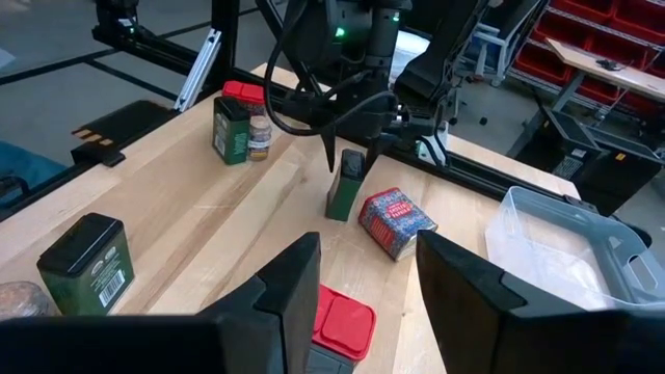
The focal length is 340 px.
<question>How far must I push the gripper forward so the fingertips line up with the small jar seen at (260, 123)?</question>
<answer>0.390m</answer>
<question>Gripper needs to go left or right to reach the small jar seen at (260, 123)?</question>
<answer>left</answer>
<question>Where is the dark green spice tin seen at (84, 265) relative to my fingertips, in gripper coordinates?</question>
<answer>left 0.197m / down 0.087m / forward 0.117m</answer>
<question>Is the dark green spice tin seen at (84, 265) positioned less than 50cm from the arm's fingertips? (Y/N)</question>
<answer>Y</answer>
